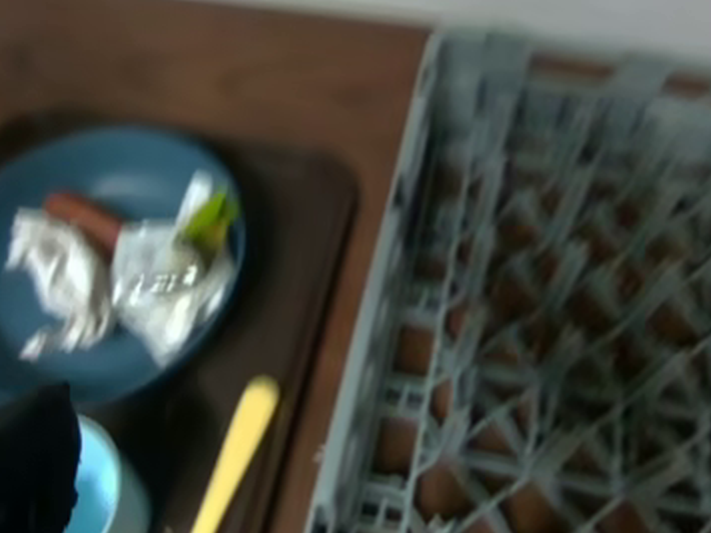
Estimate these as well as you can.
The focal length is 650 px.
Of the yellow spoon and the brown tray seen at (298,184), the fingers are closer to the yellow spoon.
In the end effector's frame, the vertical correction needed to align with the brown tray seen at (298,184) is 12.8 cm down.
